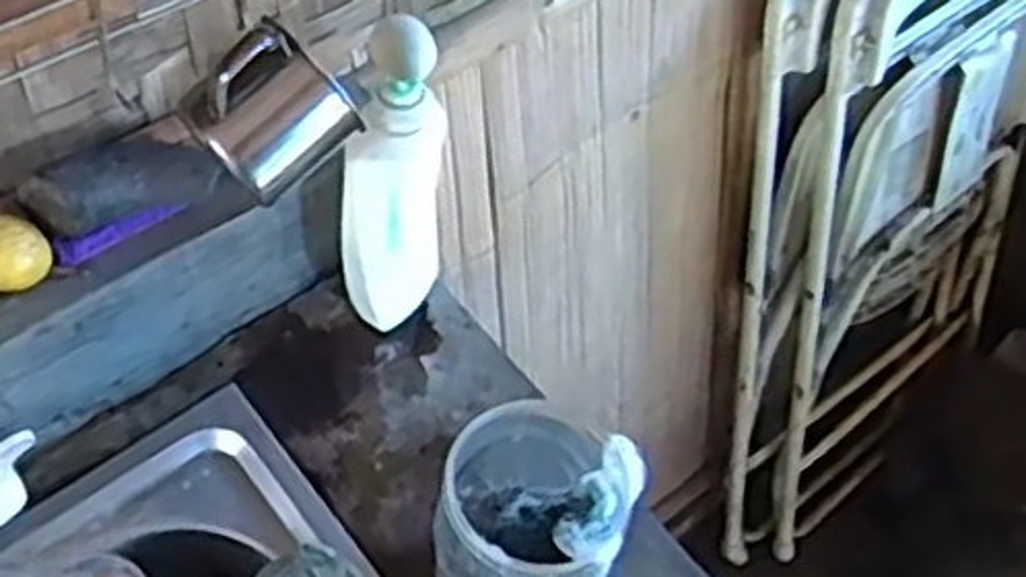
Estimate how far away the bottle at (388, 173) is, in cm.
77.0
